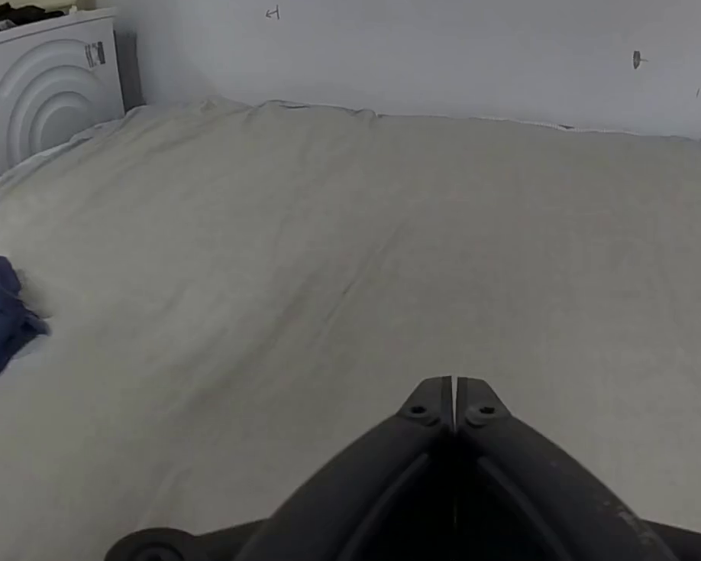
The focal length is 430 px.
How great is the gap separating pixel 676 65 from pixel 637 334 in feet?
2.735

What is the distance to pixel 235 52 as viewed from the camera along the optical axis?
1184mm

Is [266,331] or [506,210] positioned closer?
[266,331]

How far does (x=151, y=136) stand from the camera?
3.075 feet

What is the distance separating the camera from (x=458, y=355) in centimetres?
35.2

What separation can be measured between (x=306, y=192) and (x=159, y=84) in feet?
3.677

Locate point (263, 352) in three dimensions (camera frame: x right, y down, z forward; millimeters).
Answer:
(-77, 63, 378)

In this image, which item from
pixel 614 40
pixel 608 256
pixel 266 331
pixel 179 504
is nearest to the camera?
pixel 179 504

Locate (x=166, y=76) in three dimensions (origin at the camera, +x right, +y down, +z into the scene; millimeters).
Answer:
(-684, -660, 1345)

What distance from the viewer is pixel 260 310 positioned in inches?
16.66

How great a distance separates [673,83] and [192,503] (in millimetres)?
1154

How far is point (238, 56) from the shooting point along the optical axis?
1187 millimetres

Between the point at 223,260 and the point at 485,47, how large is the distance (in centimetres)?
80.7

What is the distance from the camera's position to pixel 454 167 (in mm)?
678

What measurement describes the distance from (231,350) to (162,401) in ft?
0.255

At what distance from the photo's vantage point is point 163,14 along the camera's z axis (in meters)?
1.219

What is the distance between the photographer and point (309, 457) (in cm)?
29.5

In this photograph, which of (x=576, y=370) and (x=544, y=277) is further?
(x=544, y=277)

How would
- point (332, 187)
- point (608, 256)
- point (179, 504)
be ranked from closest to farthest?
point (179, 504)
point (608, 256)
point (332, 187)

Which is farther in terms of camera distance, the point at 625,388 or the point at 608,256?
the point at 608,256

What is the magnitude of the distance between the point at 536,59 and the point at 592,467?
3.072 ft

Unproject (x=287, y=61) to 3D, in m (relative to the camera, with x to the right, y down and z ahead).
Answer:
(-0.205, -0.605, 1.131)

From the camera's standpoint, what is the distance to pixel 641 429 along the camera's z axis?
0.260 meters
